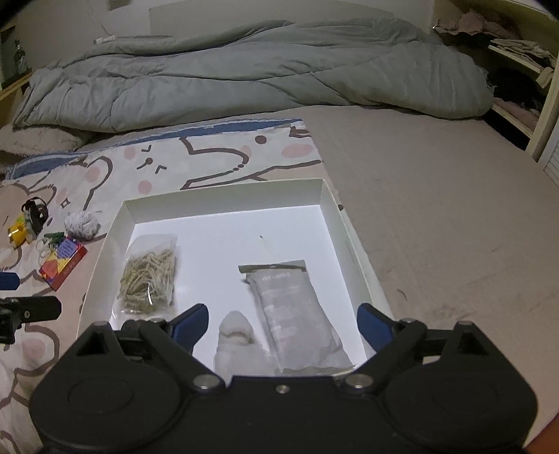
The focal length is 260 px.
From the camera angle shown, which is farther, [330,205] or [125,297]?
[330,205]

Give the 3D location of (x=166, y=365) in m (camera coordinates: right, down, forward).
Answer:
(-0.033, 0.034, 0.061)

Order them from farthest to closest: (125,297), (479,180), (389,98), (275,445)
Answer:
1. (389,98)
2. (479,180)
3. (125,297)
4. (275,445)

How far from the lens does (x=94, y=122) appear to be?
22.03 inches

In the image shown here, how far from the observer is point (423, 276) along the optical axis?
1.092ft

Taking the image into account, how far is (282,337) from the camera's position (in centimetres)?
24.3

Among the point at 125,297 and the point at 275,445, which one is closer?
the point at 275,445

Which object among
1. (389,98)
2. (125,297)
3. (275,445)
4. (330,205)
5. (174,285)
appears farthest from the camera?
(389,98)

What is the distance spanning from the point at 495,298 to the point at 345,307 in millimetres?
256

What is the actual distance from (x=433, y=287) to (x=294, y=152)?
1.156 feet

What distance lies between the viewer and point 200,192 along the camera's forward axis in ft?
1.188

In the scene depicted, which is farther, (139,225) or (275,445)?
(139,225)

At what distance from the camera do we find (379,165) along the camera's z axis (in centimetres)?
51.3

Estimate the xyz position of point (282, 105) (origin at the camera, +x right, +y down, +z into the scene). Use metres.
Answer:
(-0.007, -0.391, 0.675)

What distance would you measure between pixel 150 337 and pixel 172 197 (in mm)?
326

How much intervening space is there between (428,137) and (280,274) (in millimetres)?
622

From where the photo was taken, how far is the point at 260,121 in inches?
23.41

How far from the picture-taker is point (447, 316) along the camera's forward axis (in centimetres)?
28.9

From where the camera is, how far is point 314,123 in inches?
24.64

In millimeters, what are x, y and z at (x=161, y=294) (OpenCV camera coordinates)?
(-143, 61, 273)

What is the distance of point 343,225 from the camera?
1.025 ft

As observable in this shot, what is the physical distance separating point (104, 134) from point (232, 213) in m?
0.652

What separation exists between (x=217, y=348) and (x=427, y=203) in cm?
42.8
